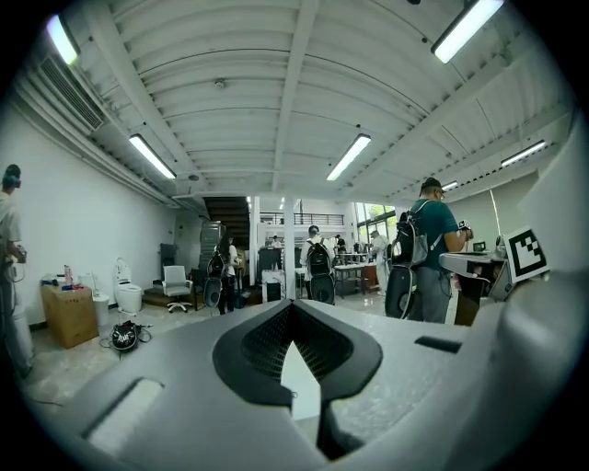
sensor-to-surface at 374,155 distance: 2.14 m
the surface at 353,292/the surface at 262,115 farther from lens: the surface at 353,292
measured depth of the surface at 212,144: 1.77 m
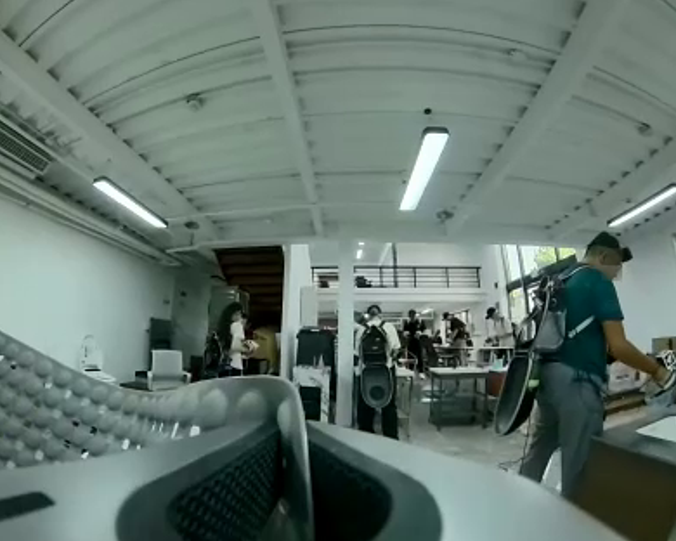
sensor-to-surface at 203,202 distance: 3.02 m
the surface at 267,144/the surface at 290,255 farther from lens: the surface at 290,255
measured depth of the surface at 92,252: 2.75 m
